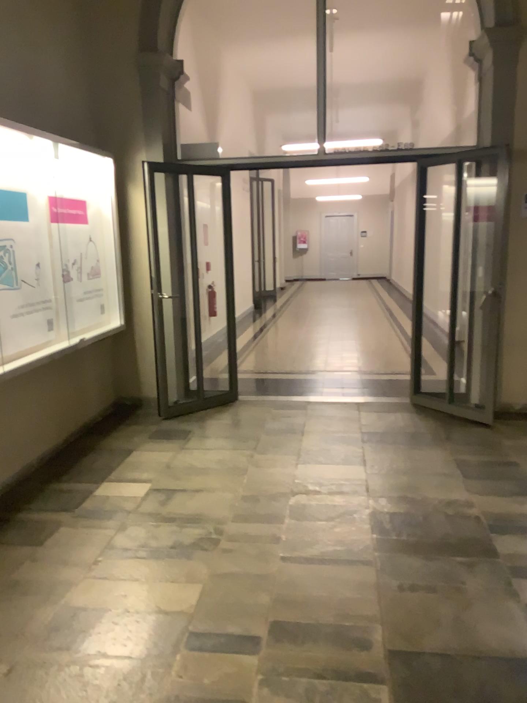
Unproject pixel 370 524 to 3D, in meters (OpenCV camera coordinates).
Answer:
(0.57, 0.96, 3.05)

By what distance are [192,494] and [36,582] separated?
1.06m

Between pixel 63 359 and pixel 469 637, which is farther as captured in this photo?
pixel 63 359

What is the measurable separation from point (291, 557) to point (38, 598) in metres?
1.15

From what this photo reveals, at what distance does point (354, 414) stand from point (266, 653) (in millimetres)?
2924

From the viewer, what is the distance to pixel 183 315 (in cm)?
498

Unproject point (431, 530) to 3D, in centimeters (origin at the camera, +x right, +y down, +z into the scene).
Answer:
(87, 96, 297)

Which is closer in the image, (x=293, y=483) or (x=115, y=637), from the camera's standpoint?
(x=115, y=637)

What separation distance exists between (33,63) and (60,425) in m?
2.45

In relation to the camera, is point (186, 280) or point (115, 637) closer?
point (115, 637)

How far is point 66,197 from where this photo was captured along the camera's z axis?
4.05 metres

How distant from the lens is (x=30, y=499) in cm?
350

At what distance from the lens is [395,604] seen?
7.79 feet

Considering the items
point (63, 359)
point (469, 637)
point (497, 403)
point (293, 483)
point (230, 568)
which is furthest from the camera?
point (497, 403)

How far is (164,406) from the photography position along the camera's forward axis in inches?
196

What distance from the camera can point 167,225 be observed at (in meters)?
4.63

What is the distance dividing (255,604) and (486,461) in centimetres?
210

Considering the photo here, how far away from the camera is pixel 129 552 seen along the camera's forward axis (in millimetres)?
2861

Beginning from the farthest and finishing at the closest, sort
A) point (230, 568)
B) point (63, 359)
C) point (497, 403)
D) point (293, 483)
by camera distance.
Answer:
point (497, 403), point (63, 359), point (293, 483), point (230, 568)

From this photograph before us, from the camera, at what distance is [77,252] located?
4.20 metres

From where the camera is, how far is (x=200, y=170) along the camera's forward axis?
4848 mm

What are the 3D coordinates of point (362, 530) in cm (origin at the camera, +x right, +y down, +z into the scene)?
(52, 97, 300)

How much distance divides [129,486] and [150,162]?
2545 mm
